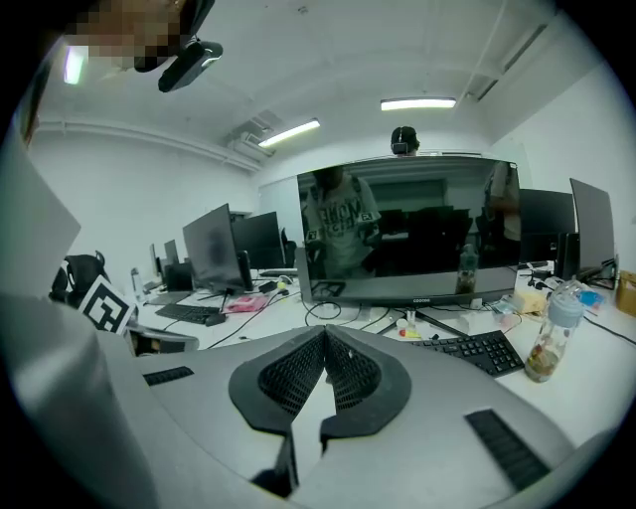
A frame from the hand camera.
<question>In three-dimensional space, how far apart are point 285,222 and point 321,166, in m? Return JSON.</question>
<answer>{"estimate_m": 1.5}</answer>
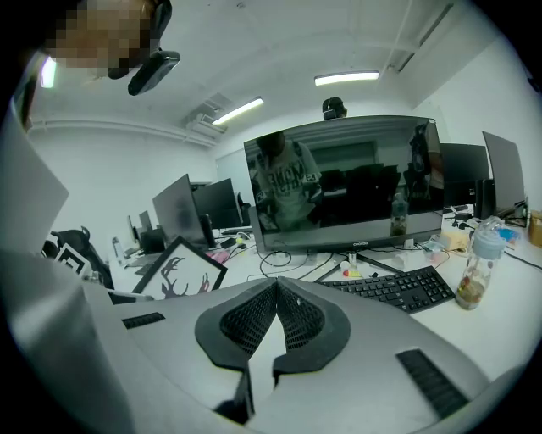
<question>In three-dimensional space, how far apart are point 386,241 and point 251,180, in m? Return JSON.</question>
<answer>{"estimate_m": 0.4}</answer>
